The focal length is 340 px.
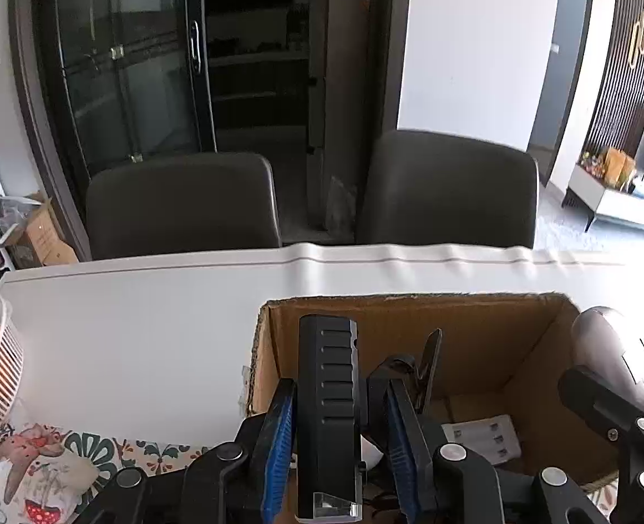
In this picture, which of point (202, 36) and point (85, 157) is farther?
point (85, 157)

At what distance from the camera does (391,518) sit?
0.22 m

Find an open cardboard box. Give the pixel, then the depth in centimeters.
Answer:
[538, 331], 24.1 centimeters

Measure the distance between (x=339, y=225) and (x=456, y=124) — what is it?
79.0cm

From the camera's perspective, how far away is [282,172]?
7.602 feet

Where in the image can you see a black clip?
[425,364]

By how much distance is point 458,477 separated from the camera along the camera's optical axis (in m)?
0.06

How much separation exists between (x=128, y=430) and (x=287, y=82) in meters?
3.01

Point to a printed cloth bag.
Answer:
(11, 487)

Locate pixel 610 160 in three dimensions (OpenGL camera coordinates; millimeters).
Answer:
(2046, 820, -1726)

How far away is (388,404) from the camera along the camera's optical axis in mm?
97

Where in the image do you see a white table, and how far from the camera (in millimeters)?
[133, 326], 392 millimeters

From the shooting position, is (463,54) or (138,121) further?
(138,121)

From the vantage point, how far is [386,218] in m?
0.67

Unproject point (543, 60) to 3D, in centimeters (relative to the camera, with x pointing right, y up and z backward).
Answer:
(85.6, 84.9, -97.8)

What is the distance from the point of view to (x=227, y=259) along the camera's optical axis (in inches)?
19.36

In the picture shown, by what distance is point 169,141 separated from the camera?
1.30 meters

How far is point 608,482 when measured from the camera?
0.358ft

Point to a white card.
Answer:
(483, 437)

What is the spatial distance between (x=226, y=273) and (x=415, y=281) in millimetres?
262

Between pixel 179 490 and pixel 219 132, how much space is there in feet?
10.70

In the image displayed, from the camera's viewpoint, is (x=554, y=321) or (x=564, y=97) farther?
(x=564, y=97)
